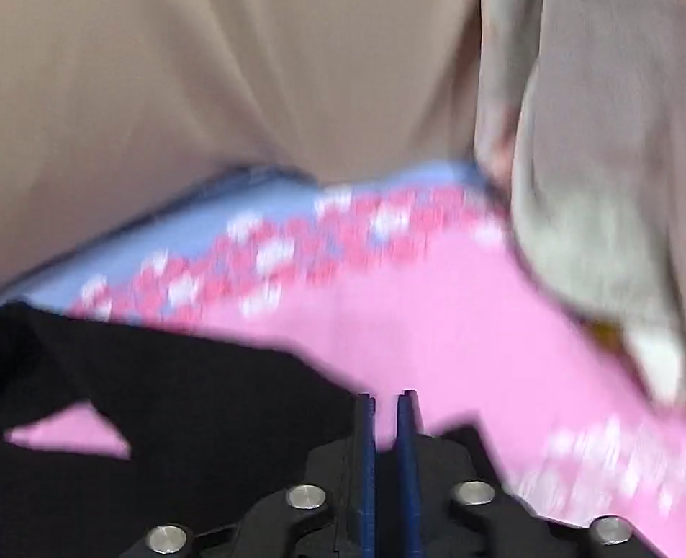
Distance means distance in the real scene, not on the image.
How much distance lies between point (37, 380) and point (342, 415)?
292 mm

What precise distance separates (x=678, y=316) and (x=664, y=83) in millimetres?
146

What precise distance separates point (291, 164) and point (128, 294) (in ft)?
0.70

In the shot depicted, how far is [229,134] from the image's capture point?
0.40 meters

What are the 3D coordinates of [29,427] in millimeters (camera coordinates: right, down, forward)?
(-283, 127, 307)

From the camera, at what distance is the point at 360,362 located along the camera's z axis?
0.950ft

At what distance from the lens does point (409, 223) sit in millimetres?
387

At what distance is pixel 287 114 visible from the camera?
375 millimetres

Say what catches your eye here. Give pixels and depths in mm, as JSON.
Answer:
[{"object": "pants", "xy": [201, 425], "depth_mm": 260}, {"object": "beige curtain", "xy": [123, 29], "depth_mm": 299}]

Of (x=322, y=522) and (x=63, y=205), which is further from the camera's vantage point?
(x=63, y=205)

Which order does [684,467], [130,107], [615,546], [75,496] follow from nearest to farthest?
1. [615,546]
2. [684,467]
3. [75,496]
4. [130,107]

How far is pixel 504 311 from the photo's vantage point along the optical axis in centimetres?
29.2

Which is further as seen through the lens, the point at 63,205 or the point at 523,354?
the point at 63,205

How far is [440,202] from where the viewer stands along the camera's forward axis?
0.40 meters

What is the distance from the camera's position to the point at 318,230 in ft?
1.35

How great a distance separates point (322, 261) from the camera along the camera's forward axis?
380 mm

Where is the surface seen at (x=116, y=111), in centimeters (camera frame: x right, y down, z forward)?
(-20.9, -15.2, 34.8)

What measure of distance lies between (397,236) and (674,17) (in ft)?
0.91
